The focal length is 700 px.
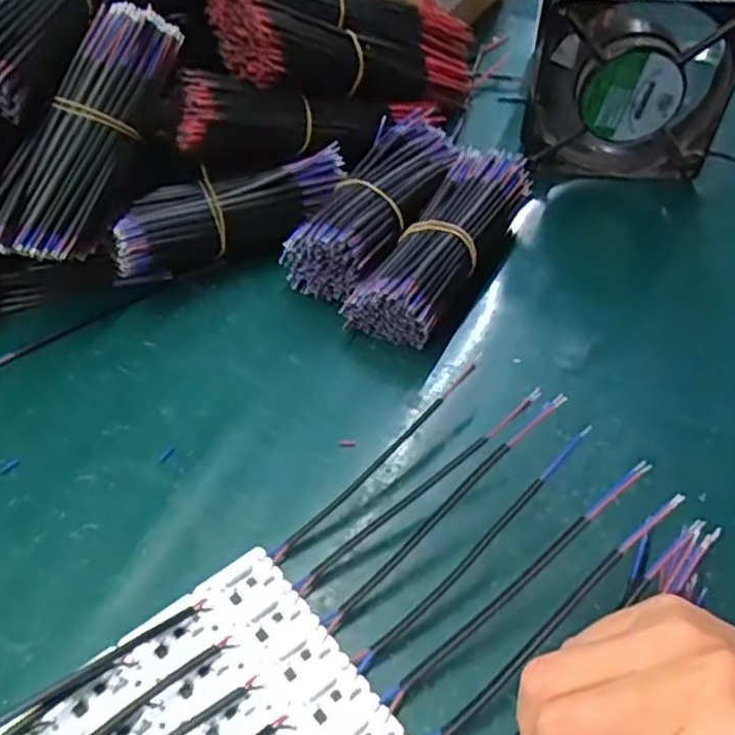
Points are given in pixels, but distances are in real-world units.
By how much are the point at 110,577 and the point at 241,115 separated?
26.3 cm

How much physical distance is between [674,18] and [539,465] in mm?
283

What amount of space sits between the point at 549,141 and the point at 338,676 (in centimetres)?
37.9

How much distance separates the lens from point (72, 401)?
37.1 cm

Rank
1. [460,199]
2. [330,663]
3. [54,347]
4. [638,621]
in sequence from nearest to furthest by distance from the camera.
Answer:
[638,621] → [330,663] → [54,347] → [460,199]

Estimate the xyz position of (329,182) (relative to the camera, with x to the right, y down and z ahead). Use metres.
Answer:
(-0.023, -0.113, 0.433)

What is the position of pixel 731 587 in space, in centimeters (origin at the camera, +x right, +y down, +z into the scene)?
(15.5, 9.4, 30.1)

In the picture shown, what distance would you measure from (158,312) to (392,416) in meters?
0.155

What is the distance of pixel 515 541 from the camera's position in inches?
12.52

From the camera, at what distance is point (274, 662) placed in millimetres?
280

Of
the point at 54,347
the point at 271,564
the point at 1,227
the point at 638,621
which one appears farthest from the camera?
the point at 54,347

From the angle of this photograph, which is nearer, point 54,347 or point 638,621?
point 638,621

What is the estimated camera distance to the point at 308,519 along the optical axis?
0.326 metres

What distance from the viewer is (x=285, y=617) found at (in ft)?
0.956

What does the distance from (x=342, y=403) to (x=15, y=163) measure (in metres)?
0.211

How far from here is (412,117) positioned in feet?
1.615

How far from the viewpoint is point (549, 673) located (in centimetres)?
22.8

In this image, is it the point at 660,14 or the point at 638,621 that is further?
the point at 660,14

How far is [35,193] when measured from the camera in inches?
14.30

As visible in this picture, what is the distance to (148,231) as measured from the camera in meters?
0.389

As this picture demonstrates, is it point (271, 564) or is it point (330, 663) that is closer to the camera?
point (330, 663)

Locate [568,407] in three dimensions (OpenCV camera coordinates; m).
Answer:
(0.104, 0.021, 0.365)

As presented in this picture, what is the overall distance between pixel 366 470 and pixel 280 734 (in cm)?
12.2
